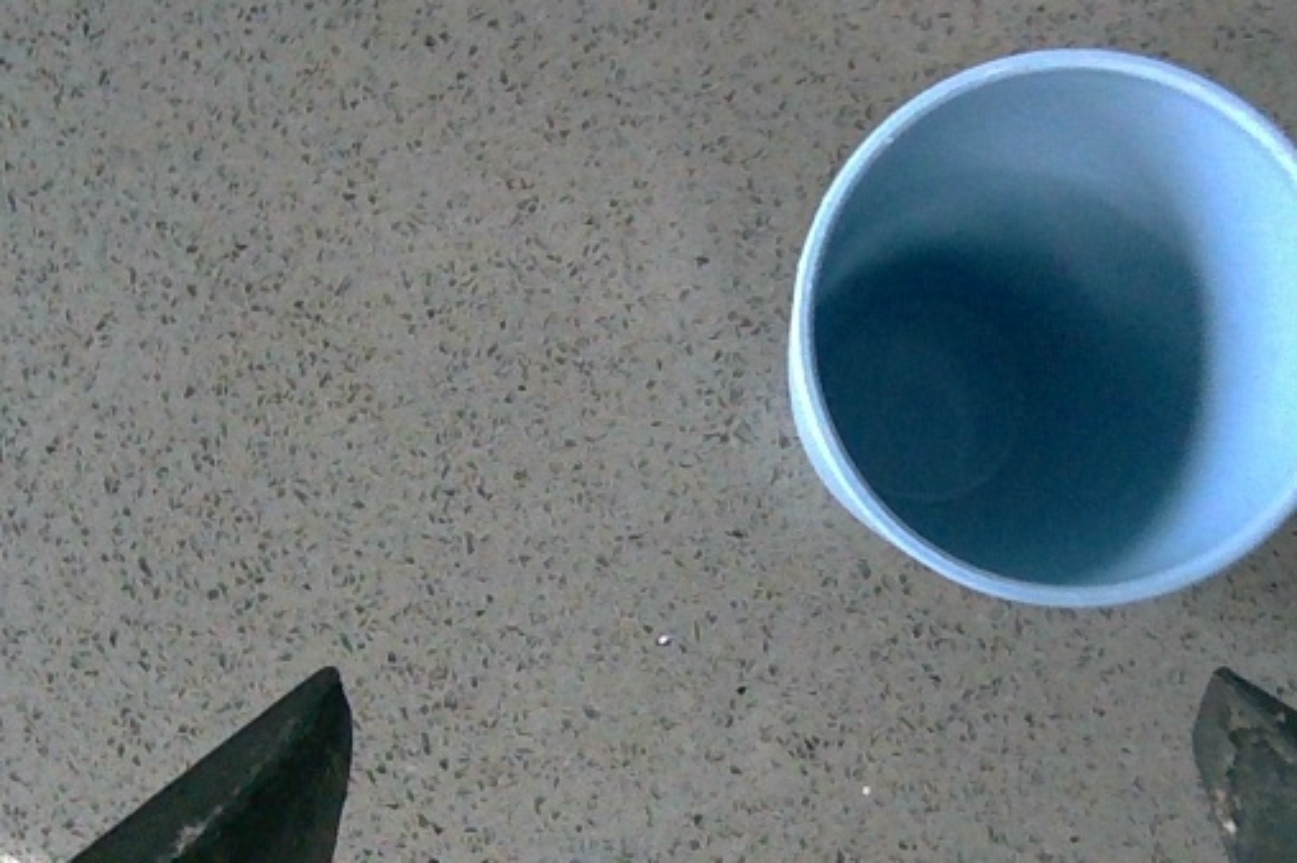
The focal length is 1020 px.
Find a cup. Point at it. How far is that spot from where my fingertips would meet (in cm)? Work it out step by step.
Where the fingertips would meet: at (759, 707), depth ~ 10.2 cm
Cup: at (1076, 312), depth ~ 21.1 cm
Forward = object depth - fingertip depth = 21.1 - 10.2 = 10.9 cm
Right of the fingertips ~ 7.5 cm
Down from the fingertips ~ -5.9 cm
Total distance = sqrt(forward**2 + right**2 + down**2) = sqrt(10.9**2 + 7.5**2 + (-5.9)**2) = 14.5 cm
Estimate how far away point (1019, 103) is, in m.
0.152
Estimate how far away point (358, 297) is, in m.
0.251
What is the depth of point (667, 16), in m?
0.253
